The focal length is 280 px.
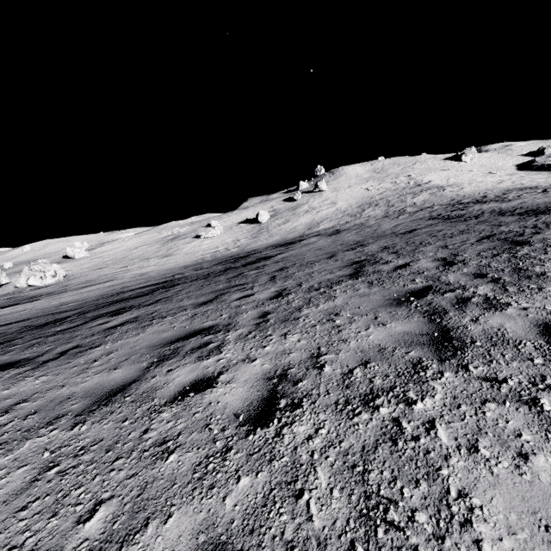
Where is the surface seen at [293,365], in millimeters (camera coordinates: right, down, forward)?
(217, 1107, 3391)

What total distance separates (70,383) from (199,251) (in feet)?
117

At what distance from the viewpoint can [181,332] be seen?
5.38 m

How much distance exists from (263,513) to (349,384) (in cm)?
142

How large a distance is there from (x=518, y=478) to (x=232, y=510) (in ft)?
5.84

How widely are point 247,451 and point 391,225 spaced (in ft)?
68.6

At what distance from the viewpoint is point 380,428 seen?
2.22m

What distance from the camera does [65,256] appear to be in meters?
51.0

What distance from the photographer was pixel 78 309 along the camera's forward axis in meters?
11.8

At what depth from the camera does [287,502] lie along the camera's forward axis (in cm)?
179

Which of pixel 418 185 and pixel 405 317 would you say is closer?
pixel 405 317

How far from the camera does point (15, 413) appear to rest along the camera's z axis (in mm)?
3520

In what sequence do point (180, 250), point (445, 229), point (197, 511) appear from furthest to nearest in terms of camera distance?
point (180, 250) > point (445, 229) > point (197, 511)

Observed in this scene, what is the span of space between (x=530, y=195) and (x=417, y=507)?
25388 mm

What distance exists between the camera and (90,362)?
4.78m

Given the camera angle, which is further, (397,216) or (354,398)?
(397,216)

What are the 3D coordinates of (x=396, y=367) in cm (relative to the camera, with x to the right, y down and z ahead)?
(130, 98, 295)

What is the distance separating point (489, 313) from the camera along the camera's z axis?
3.66 metres

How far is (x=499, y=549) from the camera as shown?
53.8 inches

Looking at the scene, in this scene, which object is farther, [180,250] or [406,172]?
[406,172]

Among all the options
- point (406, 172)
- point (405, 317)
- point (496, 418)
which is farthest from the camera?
point (406, 172)

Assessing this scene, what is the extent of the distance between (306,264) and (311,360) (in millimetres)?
7429

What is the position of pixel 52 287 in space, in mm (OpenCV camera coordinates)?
(-23490, 1227, 29078)
